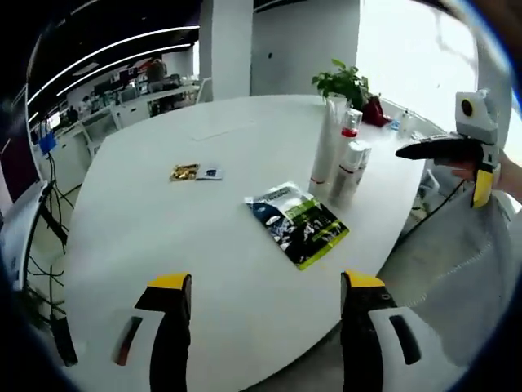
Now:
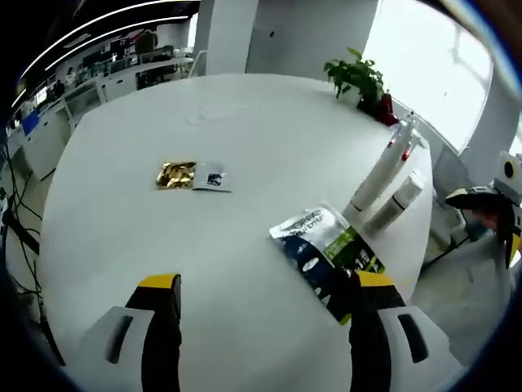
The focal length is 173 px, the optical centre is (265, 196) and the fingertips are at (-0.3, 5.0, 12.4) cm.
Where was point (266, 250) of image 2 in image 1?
[239, 212]
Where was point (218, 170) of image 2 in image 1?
[214, 167]
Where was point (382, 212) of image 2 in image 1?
[336, 181]
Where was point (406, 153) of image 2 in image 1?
[351, 130]
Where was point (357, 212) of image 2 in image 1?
[318, 186]
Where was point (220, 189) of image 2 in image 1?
[214, 178]
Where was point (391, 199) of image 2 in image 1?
[339, 167]
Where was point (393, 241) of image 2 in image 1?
[362, 211]
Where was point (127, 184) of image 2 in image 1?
[148, 180]
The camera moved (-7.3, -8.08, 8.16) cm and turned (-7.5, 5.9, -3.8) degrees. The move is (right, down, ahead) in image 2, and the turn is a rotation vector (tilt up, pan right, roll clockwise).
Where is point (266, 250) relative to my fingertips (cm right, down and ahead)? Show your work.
Match in image 1: (239, 212)
Lens distortion: small
Corrected for the turn = (239, 212) rotated by (7.5, -5.9, 3.8) degrees = (220, 187)
Shift in y = 187 - 250 = -63 px
Pixels from centre = 187 - 196 = -9 px
Depth = (focal length × move down - pixels from centre × move ahead) / shift = (173 × (-8.08) - (-9) × 8.16) / (-63) = (-1397.84 - (-73.44)) / (-63) = -1324.4 / (-63) = 21.0 cm
Right of the camera ≈ 0.2 cm
Down from the camera ≈ 6.8 cm
From the fingertips = (right, down, depth) - fingertips = (0.2, 6.8, 21.0) - (-0.3, 5.0, 12.4) = (0.5, 1.8, 8.6) cm
If I closed now, would that point be between the fingertips? no
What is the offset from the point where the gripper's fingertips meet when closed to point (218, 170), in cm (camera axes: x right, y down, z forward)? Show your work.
Match in image 1: (214, 167)
Lens distortion: small
Corrected for the turn = (214, 167) rotated by (7.5, -5.9, 3.8) degrees = (195, 137)
Shift in y = 137 - 170 = -33 px
Pixels from centre = 137 - 196 = -59 px
Depth = (focal length × move down - pixels from centre × move ahead) / shift = (173 × (-8.08) - (-59) × 8.16) / (-33) = (-1397.84 - (-481.44)) / (-33) = -916.4 / (-33) = 27.8 cm
Right of the camera = (x - centre x) × depth / focal length = (218 - 265) × 27.8 / 173 = -7.6 cm
Down from the camera = (y - centre y) × depth / focal length = (170 - 196) × 27.8 / 173 = -4.2 cm
From the fingertips = (right, down, depth) - fingertips = (-7.6, -4.2, 27.8) - (-0.3, 5.0, 12.4) = (-7.3, -9.2, 15.4) cm
If I closed now, would that point be between the fingertips? no
